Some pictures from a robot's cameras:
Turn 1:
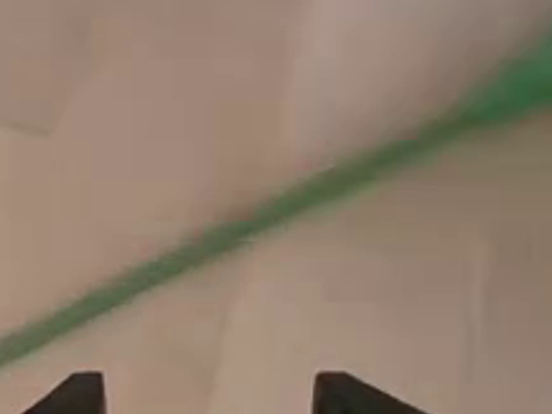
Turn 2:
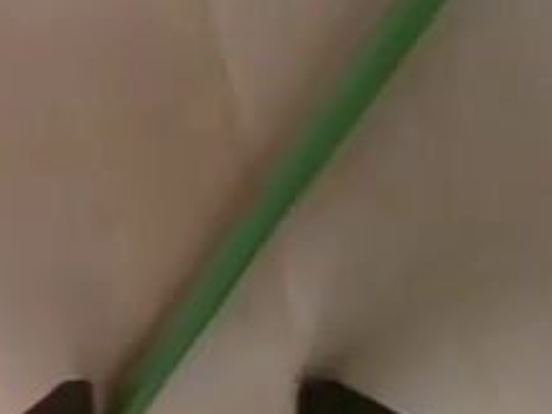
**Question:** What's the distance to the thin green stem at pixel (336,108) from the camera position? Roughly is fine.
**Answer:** 86 mm

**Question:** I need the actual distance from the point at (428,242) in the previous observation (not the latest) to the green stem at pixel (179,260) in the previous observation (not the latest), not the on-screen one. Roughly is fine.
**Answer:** 50 mm

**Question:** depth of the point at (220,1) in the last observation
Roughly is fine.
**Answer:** 81 mm

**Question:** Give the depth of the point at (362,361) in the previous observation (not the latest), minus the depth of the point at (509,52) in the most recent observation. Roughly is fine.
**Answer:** 86 mm

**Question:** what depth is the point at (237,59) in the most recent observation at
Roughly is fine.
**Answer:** 83 mm

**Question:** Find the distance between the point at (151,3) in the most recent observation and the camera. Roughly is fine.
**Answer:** 81 mm

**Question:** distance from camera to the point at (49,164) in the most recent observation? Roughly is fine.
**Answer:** 88 mm

